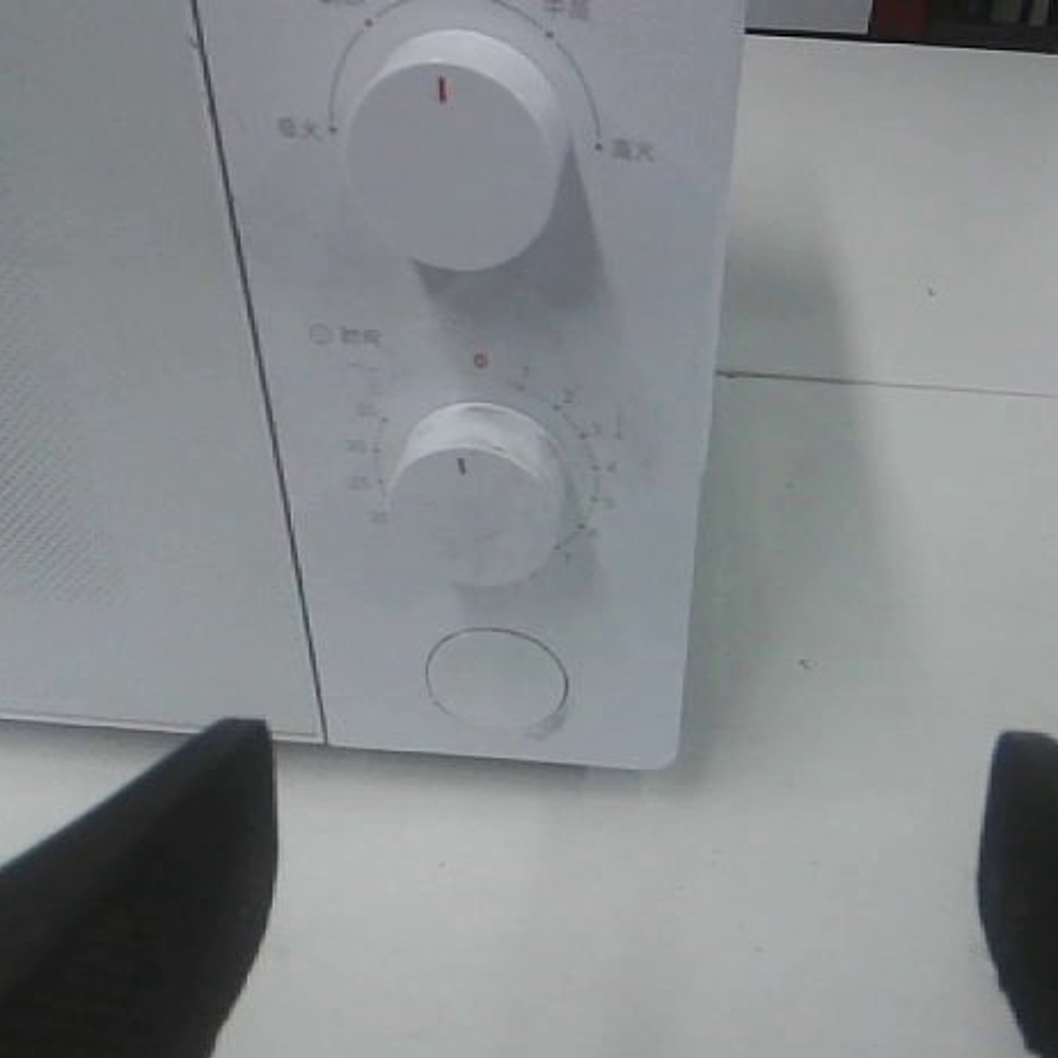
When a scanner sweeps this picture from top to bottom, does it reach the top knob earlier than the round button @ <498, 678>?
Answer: yes
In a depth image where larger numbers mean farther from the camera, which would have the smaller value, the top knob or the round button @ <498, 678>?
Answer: the top knob
